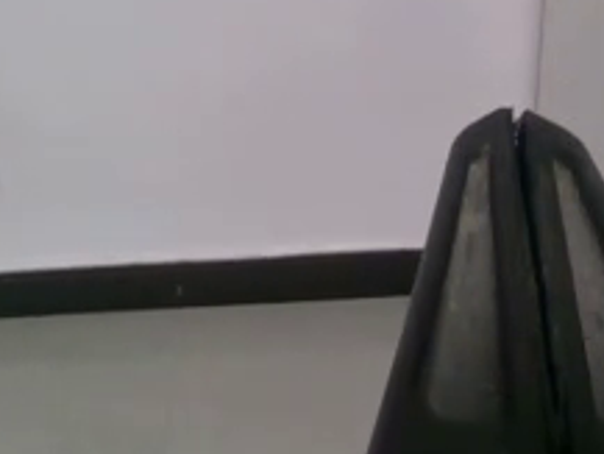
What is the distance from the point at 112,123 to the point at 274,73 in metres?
0.14

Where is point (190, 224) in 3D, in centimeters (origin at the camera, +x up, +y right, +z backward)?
(0.4, -10.0, -85.5)

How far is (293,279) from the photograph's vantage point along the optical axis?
89.6cm

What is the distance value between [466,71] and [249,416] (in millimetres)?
369

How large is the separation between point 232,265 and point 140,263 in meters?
0.09

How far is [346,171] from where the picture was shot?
81.1 centimetres

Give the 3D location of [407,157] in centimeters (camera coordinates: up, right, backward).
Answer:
(6.3, 9.4, -79.8)

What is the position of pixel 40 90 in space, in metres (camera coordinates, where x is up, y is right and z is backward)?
(0.111, -0.208, -0.759)

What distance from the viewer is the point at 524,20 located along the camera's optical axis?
690mm

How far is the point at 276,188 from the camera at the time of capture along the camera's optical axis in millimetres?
825

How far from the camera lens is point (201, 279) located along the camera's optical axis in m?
0.89

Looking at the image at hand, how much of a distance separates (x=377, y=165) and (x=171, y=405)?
29.1cm

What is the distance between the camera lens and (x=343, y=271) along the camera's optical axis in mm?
888

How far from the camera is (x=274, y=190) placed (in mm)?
828

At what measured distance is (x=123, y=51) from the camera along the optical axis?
732 millimetres

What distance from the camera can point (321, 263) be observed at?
34.75 inches

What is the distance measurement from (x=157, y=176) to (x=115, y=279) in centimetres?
13.2

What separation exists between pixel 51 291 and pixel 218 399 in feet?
0.63
